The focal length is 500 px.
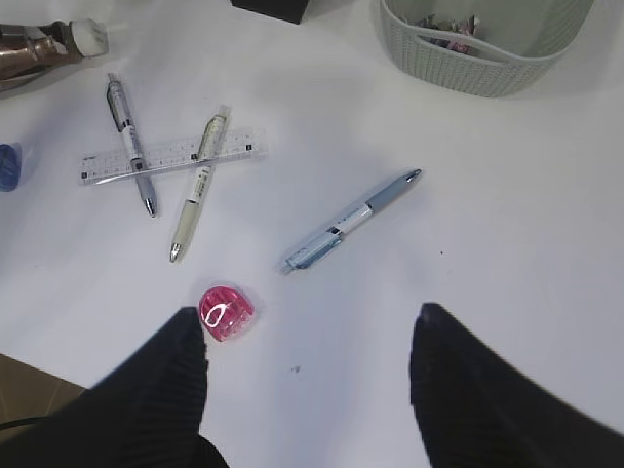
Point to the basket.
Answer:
(483, 57)

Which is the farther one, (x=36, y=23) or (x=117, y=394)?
(x=36, y=23)

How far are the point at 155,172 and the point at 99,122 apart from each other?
0.08 meters

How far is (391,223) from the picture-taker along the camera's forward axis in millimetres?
429

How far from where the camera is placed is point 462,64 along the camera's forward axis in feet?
1.25

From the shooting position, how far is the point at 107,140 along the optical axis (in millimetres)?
470

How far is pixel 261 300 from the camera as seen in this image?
1.399 feet

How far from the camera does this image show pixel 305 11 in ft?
1.57

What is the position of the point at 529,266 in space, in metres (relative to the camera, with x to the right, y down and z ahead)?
(0.175, 0.026, 0.411)

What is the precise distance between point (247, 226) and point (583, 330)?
0.926 ft

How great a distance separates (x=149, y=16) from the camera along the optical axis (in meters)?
0.49

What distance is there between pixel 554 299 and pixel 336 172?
204mm

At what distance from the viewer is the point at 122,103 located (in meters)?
0.47

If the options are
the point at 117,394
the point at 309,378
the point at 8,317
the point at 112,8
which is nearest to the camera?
the point at 117,394

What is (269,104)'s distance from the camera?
462mm

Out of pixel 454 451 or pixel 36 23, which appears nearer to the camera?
pixel 454 451

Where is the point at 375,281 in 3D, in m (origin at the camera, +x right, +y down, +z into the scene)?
(0.052, 0.040, 0.421)

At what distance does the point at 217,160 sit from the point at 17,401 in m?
1.06
